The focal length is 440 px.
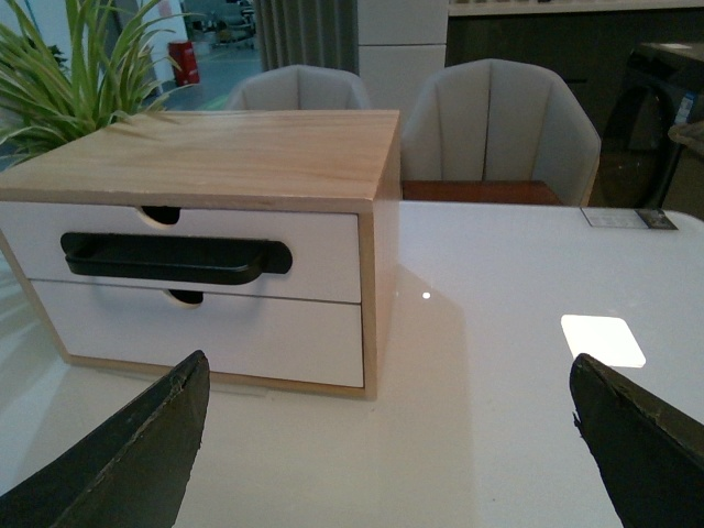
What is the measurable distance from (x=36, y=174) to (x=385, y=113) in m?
0.357

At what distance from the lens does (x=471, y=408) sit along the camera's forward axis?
16.70 inches

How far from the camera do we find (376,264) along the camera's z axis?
1.138 ft

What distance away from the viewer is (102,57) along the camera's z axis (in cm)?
60.1

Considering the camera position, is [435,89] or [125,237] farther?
[435,89]

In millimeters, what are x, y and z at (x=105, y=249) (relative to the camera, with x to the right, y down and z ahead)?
(-205, -17, 360)

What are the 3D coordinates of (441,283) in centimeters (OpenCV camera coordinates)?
(12.3, 1.9, 60.3)

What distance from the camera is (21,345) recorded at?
517mm

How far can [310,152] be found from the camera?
1.317 ft

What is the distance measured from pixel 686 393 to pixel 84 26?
83.3cm

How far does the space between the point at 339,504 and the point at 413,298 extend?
0.935ft

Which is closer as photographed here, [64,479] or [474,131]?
[64,479]

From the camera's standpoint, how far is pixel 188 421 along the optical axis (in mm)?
87

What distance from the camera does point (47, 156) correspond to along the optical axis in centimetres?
43.6

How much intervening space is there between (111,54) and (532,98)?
94.1 cm

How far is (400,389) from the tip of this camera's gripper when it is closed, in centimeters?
36.0

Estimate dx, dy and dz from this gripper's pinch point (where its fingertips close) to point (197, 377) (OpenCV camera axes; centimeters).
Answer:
(-4.0, 0.0, -0.9)

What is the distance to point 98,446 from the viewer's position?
2.74 inches

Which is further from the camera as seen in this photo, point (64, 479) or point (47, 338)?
point (47, 338)

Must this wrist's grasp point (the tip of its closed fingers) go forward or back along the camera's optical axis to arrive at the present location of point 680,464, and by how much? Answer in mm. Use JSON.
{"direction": "back", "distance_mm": 30}

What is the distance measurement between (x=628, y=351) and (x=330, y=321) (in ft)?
1.137

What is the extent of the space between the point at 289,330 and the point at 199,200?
0.442 feet

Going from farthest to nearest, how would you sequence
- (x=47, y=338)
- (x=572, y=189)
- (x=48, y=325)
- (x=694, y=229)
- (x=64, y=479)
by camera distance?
(x=572, y=189), (x=694, y=229), (x=47, y=338), (x=48, y=325), (x=64, y=479)

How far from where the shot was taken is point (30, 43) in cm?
63.3

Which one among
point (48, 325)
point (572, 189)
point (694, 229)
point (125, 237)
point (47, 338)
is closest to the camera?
point (125, 237)

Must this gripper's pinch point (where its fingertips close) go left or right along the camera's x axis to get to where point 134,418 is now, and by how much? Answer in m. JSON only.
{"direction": "left", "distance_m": 0.046}

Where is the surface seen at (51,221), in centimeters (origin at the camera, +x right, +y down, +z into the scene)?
(-25.8, -4.1, 37.3)
